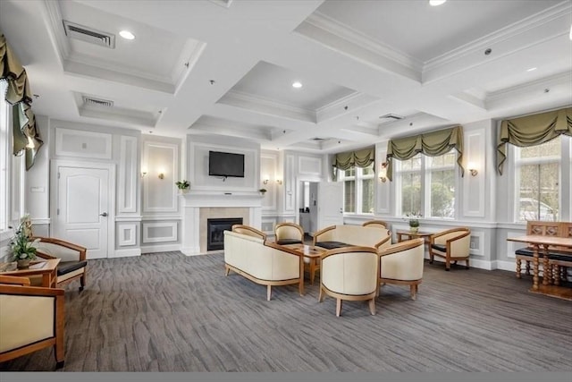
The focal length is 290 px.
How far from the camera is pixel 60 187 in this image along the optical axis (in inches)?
226

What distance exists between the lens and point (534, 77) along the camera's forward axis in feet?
14.2

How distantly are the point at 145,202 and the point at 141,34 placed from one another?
4370 mm

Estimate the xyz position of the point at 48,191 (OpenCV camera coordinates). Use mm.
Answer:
(-4549, 17, 5574)

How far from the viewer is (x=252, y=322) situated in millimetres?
3047

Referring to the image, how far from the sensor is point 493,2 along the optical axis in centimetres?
272

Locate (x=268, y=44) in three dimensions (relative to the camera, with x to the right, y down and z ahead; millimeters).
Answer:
(-183, -1536, 3047)

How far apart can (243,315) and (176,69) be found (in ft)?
11.2

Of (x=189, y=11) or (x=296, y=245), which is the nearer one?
(x=189, y=11)

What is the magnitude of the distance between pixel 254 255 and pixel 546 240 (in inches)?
167

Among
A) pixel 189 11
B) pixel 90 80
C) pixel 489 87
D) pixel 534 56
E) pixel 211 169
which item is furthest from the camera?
pixel 211 169

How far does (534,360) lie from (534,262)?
8.14ft

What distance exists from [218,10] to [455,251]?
18.0ft

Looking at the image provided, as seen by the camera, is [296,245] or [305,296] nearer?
[305,296]

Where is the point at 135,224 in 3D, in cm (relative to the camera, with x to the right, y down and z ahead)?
(-337, 74, 651)

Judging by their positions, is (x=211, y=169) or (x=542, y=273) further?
(x=211, y=169)

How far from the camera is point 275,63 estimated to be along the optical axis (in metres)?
3.49

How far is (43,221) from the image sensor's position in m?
5.45

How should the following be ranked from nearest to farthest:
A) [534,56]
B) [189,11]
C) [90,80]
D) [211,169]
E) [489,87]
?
1. [189,11]
2. [534,56]
3. [90,80]
4. [489,87]
5. [211,169]

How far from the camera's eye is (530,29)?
2.93 m

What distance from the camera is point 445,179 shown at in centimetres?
639

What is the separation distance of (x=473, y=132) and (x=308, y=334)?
5245 millimetres

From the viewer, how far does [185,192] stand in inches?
268
